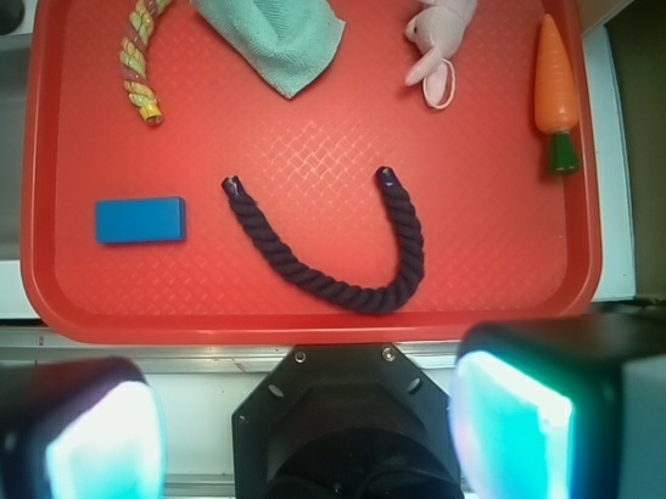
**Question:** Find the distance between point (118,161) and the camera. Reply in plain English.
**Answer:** About 27.9 cm from the camera.

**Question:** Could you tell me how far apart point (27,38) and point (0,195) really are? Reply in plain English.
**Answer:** About 12.6 cm, straight-line.

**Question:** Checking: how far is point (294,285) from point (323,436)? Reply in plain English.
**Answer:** About 10.8 cm.

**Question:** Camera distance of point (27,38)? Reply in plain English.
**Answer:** Somewhere near 28.0 cm.

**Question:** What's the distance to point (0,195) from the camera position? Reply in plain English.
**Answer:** 27.7 cm from the camera.

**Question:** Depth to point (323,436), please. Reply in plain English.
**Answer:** The depth is 20.2 cm.

